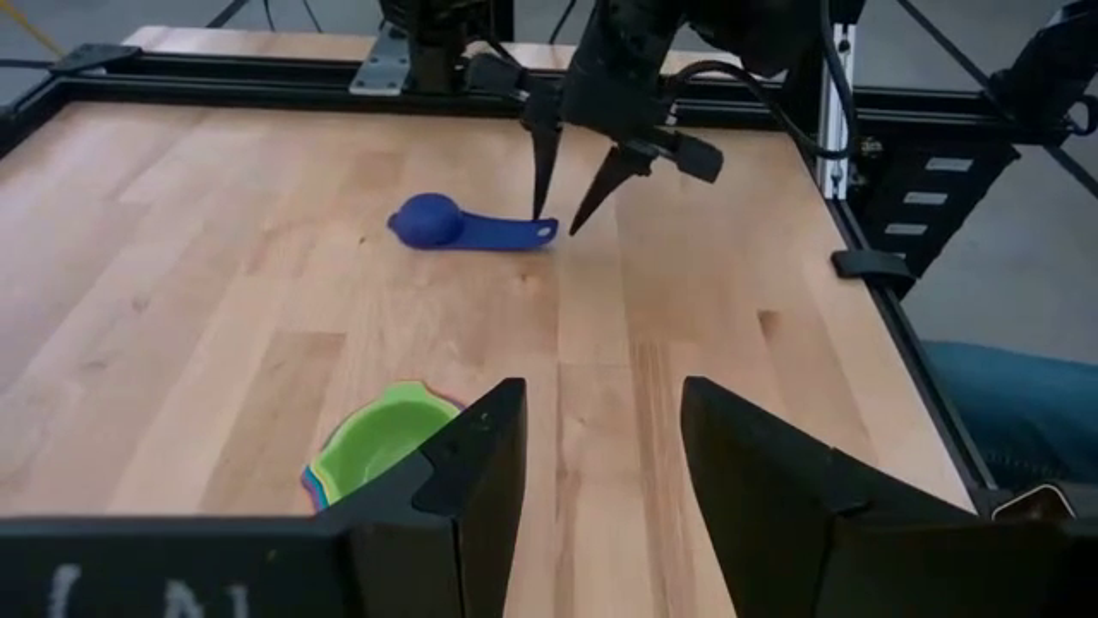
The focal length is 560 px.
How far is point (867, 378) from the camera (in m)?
0.353
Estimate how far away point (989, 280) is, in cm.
153.7
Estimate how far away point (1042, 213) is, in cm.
174.5
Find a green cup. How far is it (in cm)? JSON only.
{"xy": [383, 431], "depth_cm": 25.0}
